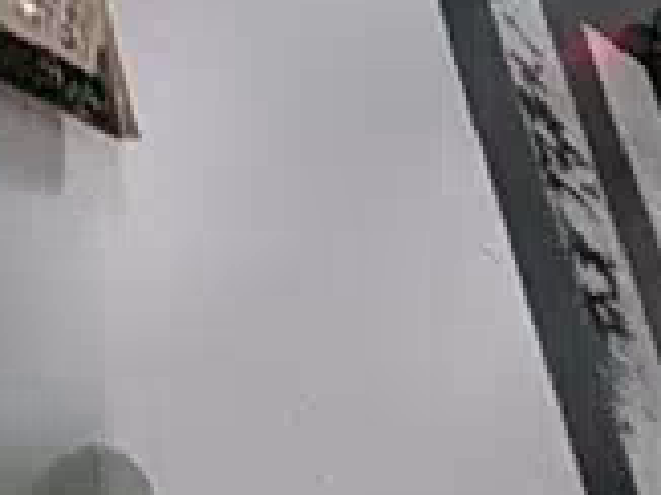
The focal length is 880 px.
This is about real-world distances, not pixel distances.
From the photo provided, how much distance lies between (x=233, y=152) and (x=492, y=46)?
2.45m

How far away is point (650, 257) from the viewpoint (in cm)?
301.7

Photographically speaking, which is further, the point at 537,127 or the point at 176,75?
the point at 537,127

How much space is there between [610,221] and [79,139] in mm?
2709

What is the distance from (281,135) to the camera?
0.45 metres

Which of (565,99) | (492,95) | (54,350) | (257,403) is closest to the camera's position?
(54,350)

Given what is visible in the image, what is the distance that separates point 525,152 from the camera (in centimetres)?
259.1

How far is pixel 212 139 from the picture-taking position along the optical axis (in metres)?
0.41

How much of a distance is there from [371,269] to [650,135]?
3357 millimetres

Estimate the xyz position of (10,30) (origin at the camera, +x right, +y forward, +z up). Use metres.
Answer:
(-0.110, 0.291, 0.074)

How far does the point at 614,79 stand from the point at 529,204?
127.5cm

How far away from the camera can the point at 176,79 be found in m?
0.41

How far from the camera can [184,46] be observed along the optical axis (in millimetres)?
424

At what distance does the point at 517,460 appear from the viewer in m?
0.50

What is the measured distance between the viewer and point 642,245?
2.99 m

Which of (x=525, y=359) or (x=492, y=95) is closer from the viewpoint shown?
(x=525, y=359)

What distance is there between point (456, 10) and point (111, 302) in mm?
2463

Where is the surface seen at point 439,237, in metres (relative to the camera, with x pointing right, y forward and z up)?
(0.063, 0.527, 0.006)

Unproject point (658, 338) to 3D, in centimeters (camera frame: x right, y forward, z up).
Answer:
(99.9, 278.5, -27.8)

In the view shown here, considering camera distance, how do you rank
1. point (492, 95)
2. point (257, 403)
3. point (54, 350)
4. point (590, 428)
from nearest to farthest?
point (54, 350)
point (257, 403)
point (590, 428)
point (492, 95)

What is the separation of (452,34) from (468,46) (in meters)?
0.09

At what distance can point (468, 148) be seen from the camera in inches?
23.69

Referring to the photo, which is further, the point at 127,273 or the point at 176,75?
the point at 176,75
